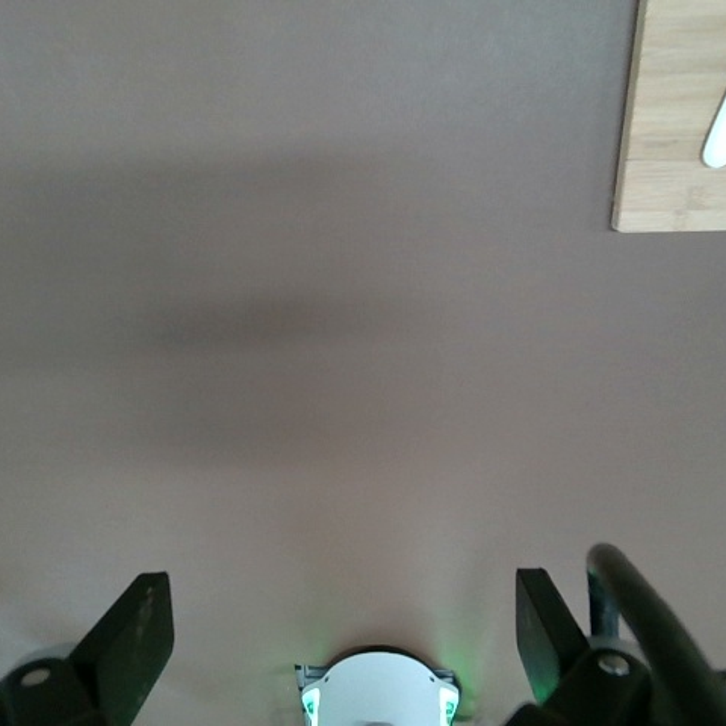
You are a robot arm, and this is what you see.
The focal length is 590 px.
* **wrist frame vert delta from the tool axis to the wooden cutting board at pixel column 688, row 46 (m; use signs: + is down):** -0.255
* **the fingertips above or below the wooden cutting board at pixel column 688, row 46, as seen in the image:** below
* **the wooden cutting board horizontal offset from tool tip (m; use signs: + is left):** -0.230
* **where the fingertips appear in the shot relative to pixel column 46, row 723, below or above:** above
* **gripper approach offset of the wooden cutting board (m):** 0.273
